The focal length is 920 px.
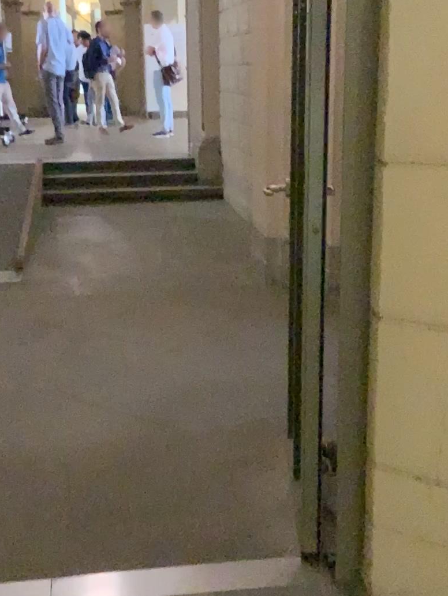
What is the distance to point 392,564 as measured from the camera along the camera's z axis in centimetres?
256

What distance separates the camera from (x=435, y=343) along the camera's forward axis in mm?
2324

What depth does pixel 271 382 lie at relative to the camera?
4431mm

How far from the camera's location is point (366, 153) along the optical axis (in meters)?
2.41

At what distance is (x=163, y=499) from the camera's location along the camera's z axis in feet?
10.6

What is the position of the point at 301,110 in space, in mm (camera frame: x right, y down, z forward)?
(268, -652, 3207)

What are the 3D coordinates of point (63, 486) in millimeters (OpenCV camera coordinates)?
(-581, 682, 3338)

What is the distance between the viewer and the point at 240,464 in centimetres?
351

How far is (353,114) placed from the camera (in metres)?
2.44

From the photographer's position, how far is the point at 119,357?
4768 millimetres

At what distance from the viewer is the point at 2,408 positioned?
408 centimetres
